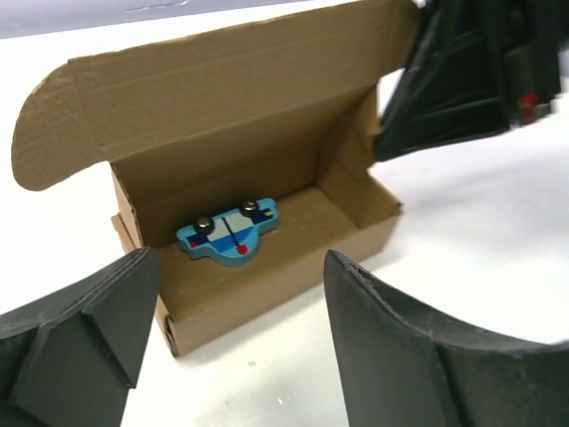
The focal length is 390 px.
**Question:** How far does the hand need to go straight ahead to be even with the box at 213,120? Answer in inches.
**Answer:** About 3.3 in

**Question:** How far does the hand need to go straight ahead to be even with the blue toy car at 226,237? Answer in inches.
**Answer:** About 3.7 in

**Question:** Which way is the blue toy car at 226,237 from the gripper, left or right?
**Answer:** Left

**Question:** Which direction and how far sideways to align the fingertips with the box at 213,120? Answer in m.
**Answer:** 0.017 m left

